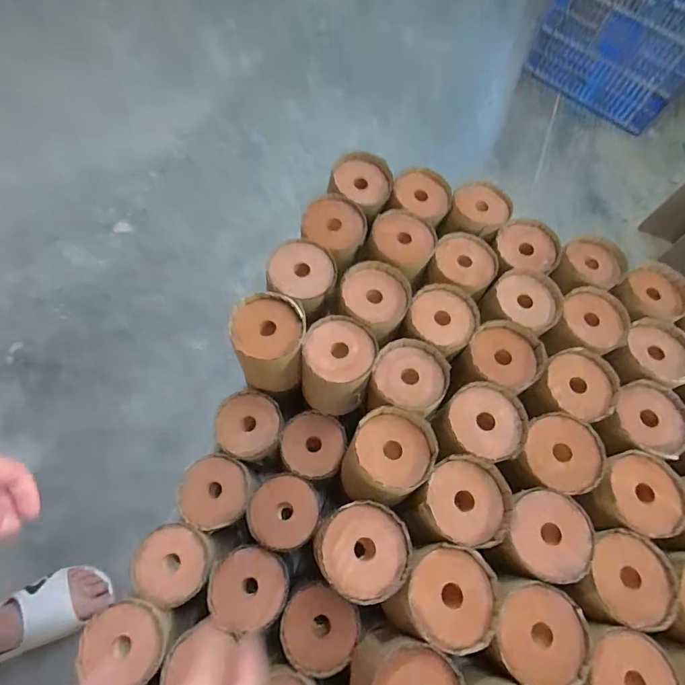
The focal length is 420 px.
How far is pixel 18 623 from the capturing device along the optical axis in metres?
0.636

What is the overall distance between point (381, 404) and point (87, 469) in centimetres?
63.0

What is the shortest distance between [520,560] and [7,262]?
48.62 inches

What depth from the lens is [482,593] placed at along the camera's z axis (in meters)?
0.390

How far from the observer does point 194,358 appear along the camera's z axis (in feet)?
3.073

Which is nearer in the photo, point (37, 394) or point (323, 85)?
point (37, 394)

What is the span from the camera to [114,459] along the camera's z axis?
78.9 centimetres

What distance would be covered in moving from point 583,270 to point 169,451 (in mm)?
760

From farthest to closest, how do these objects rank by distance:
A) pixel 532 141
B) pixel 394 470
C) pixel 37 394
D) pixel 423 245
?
pixel 532 141
pixel 37 394
pixel 423 245
pixel 394 470

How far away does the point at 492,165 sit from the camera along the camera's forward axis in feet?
4.112

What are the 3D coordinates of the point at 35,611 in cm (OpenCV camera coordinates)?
(-47.9, 42.1, 65.4)

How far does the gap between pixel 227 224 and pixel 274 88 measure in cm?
46.0

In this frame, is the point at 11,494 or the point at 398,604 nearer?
the point at 11,494

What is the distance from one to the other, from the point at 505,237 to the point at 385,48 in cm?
110.6

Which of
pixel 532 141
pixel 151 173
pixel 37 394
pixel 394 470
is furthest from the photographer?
pixel 532 141

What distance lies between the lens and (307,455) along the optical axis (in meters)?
0.526

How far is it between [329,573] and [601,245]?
0.532 meters

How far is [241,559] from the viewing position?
1.552 feet

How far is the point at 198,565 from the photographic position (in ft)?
1.534

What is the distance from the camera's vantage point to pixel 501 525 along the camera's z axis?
412 millimetres

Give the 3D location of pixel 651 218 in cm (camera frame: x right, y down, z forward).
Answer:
(82.8, -33.3, 112.4)

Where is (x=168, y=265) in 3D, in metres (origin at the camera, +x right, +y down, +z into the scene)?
(-0.419, -0.185, 1.008)

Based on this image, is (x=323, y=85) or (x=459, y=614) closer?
(x=459, y=614)
